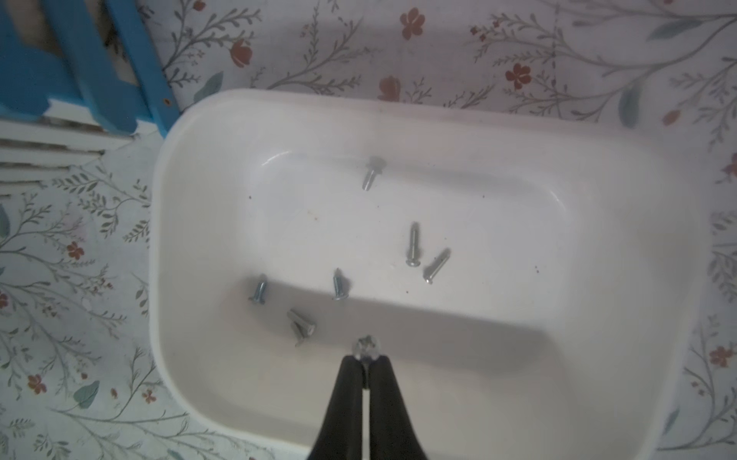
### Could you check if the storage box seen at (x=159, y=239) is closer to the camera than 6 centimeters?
No.

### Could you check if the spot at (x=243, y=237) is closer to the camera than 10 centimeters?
No.

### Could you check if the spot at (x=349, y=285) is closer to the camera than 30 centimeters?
Yes.

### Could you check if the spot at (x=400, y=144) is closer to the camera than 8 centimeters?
No.

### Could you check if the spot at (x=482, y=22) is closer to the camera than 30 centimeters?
Yes.

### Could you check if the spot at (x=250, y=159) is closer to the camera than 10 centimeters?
No.

